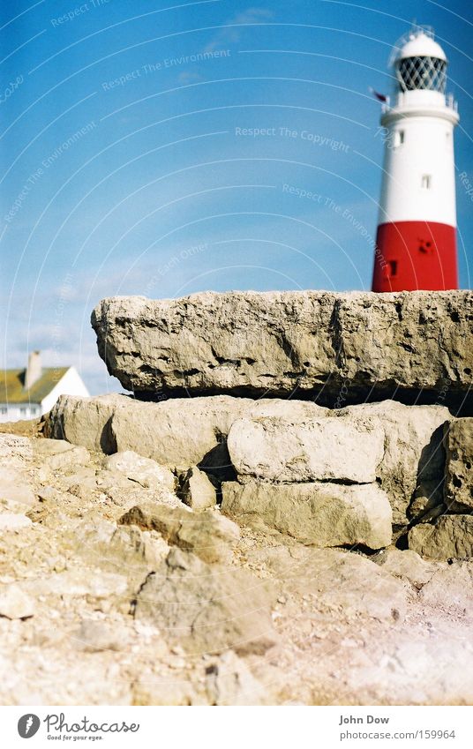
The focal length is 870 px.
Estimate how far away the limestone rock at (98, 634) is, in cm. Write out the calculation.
Endpoints: (72, 636), (123, 636)
Physical span ≈ 36.8 cm
Span in the image = 123 - 72 = 51 px
Distance from the camera = focal length × physical span / span in the image = 870 × 36.8 / 51 = 627.8 cm
